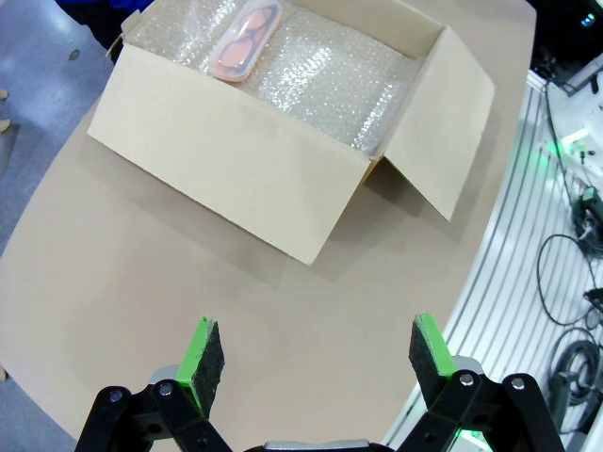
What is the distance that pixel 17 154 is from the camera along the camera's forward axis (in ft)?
4.32

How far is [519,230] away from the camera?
595 mm

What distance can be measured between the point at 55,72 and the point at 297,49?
1806mm

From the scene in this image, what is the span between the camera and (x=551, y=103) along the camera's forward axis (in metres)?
0.67

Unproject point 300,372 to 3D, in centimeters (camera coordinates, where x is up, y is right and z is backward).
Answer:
(-16.8, -0.1, -38.3)

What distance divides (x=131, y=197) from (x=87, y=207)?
0.229 ft

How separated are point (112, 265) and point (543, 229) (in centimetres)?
79.0

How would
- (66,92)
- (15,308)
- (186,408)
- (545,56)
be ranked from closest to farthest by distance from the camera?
(186,408) < (15,308) < (545,56) < (66,92)

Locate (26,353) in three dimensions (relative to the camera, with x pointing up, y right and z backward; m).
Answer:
(-0.174, -0.391, -0.350)

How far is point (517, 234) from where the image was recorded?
23.32 inches

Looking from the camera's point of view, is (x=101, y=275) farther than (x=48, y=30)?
No

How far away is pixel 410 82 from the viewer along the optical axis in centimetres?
43.5

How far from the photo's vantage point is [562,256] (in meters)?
0.60

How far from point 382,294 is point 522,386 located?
12.80 inches

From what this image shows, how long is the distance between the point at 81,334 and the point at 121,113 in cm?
28.7

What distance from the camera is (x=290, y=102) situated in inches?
17.29

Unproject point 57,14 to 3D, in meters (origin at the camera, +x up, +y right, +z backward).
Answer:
(1.446, -1.623, -1.506)

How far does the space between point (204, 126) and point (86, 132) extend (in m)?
0.23

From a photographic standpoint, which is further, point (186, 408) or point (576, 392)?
point (576, 392)

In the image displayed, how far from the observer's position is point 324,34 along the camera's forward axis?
1.535ft

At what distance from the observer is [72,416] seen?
1.117ft

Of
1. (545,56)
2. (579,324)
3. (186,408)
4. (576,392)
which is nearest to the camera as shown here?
(186,408)

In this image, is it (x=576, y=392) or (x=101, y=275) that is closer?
(x=101, y=275)
